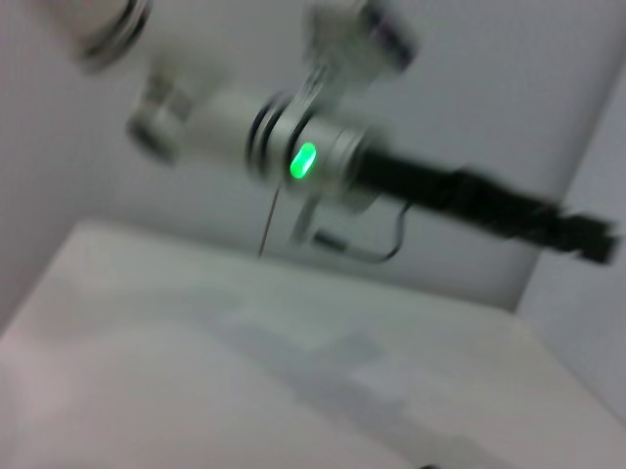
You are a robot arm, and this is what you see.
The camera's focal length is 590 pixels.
the point at (90, 405) depth value (mm): 438
camera depth of the point at (418, 159) (mm): 743
the point at (71, 409) depth value (mm): 429
viewer distance to the point at (480, 343) (mm): 717
